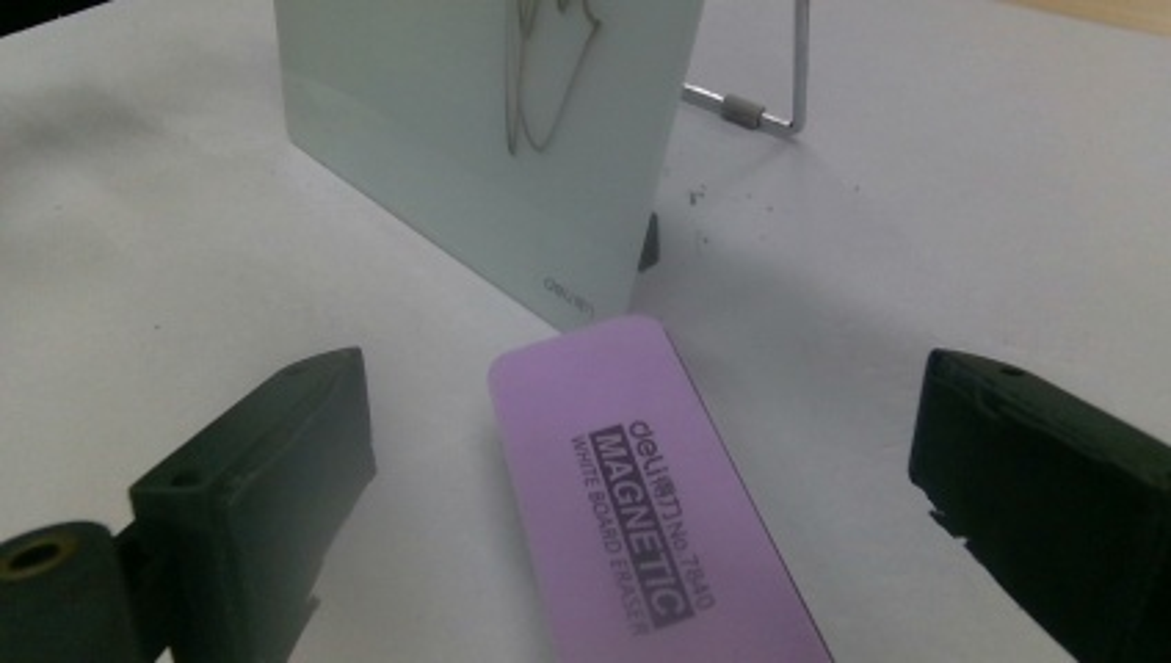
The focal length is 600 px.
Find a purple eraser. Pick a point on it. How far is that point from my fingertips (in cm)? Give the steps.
Where the fingertips would meet: at (632, 366), depth ≈ 11.2 cm
Purple eraser: at (664, 581), depth ≈ 12.3 cm
Forward = object depth - fingertip depth = 12.3 - 11.2 = 1.1 cm
Right of the fingertips ≈ 0.8 cm
Down from the fingertips ≈ 4.5 cm
Total distance = √(forward² + right² + down²) = √(1.1² + 0.8² + 4.5²) = 4.7 cm
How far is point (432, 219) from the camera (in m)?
0.232
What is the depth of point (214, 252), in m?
0.246
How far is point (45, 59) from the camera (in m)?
0.380
